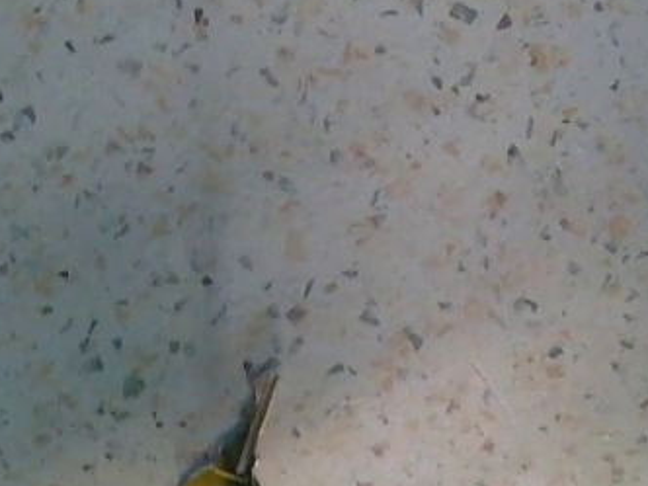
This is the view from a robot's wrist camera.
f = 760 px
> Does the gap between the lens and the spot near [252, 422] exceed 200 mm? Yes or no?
no
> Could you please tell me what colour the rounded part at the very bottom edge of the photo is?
Yellow
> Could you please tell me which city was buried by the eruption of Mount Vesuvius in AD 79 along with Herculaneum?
Pompeii was buried by the eruption along with Herculaneum.
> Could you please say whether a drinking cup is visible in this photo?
No, there's no cup visible
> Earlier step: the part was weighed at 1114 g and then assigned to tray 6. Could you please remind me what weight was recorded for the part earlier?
The part was recorded as weighing 1114 g.
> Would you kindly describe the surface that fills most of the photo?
A pale, speckled, terrazzo-like surface
